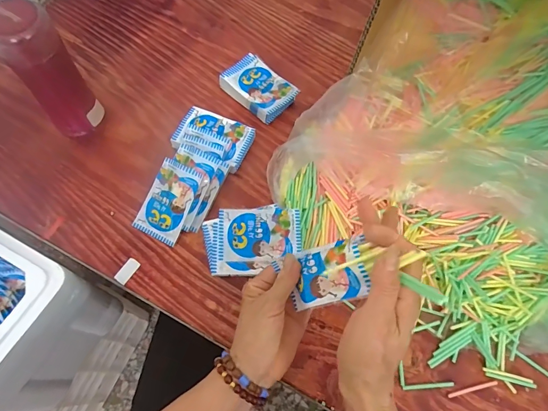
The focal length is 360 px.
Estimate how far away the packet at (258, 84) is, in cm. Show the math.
Opposite edges: (231, 66), (285, 109)
Physical span ≈ 11.0 cm
Apparent span = √((285 - 231)² + (109 - 66)²) = 69 px
Depth = focal length · physical span / apparent span = 360 · 11.0 / 69 = 57.4 cm
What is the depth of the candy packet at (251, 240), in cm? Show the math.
Opposite edges: (203, 240), (301, 240)
Physical span ≈ 12.3 cm
Apparent span = 301 - 203 = 98 px
Depth = focal length · physical span / apparent span = 360 · 12.3 / 98 = 45.2 cm
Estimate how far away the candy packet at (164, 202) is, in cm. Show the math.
Opposite edges: (187, 166), (152, 237)
Physical span ≈ 10.5 cm
Apparent span = √((187 - 152)² + (237 - 166)²) = 79 px
Depth = focal length · physical span / apparent span = 360 · 10.5 / 79 = 47.8 cm
